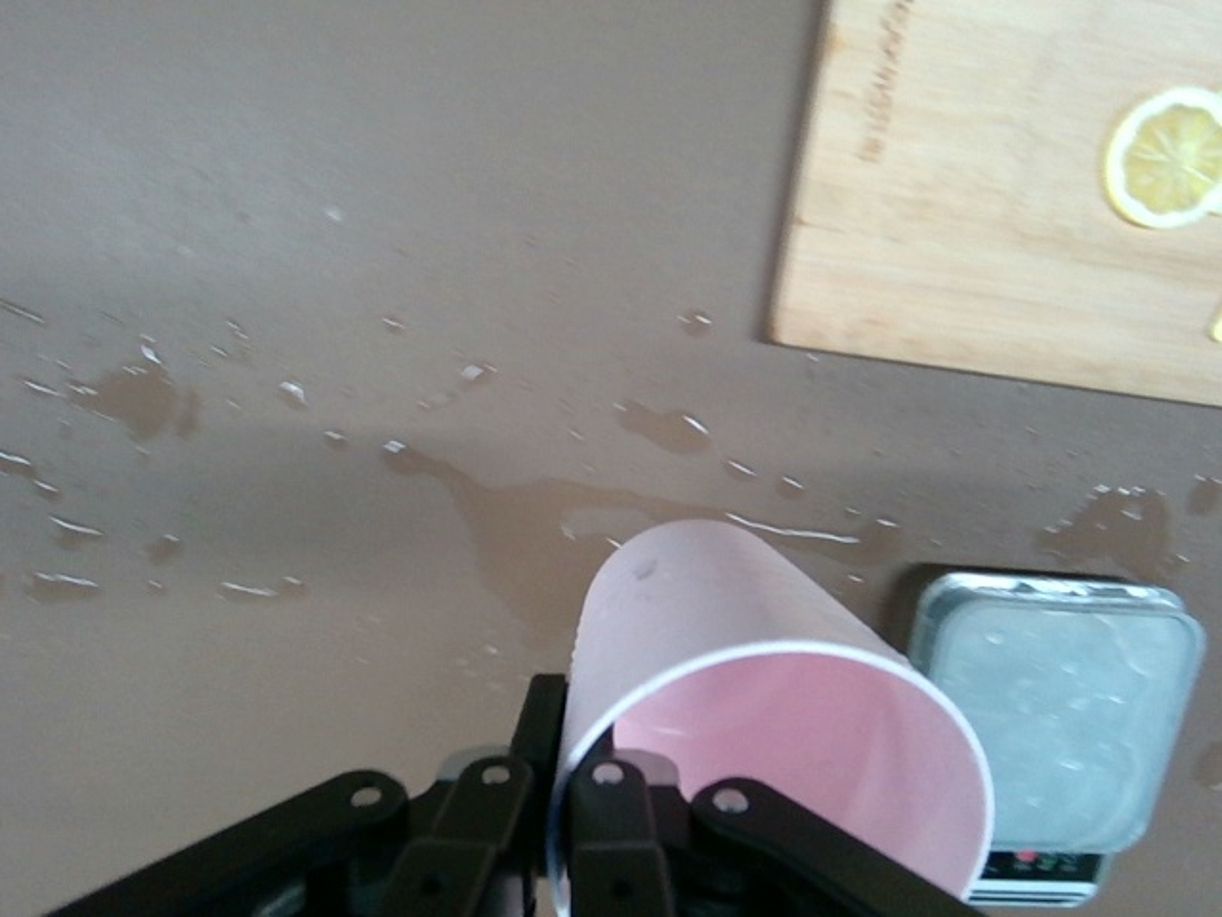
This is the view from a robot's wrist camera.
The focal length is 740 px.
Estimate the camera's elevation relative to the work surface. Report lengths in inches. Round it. 14
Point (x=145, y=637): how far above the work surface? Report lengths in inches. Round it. 0
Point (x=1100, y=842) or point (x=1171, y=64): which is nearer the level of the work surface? point (x=1171, y=64)
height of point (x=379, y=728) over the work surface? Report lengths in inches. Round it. 0
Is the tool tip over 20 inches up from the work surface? no
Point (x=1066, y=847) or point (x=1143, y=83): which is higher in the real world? point (x=1066, y=847)
